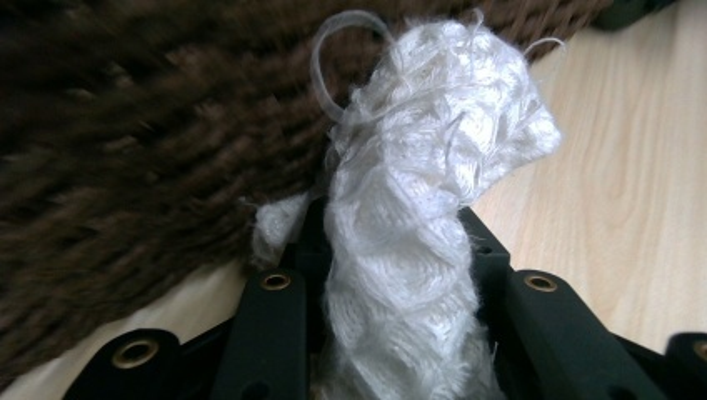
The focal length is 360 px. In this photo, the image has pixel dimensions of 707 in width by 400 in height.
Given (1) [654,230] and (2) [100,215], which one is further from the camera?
(1) [654,230]

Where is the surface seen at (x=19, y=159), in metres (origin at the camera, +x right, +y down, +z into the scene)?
(-0.047, -0.006, 0.050)

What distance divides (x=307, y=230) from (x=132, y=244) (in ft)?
0.132

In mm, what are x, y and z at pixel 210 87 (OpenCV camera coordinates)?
(-24, -19, 61)

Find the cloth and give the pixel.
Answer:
(417, 207)

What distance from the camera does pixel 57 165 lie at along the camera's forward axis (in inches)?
2.15

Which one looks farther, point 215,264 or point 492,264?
point 215,264

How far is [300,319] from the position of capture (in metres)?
0.062

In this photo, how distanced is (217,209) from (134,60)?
0.164 ft

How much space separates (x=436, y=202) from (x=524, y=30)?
0.101 metres

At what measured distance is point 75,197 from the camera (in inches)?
2.43

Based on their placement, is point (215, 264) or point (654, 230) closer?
point (215, 264)

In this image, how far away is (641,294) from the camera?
13.6cm

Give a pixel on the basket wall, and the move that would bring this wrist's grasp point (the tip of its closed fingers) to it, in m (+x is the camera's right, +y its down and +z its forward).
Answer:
[125, 142], offset (-0.047, -0.017, -0.054)

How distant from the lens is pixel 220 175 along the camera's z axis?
0.272ft

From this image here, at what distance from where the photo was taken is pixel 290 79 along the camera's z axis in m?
0.072

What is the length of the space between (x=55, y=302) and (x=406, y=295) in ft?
0.261

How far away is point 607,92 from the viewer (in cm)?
17.9

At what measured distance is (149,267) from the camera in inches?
3.78
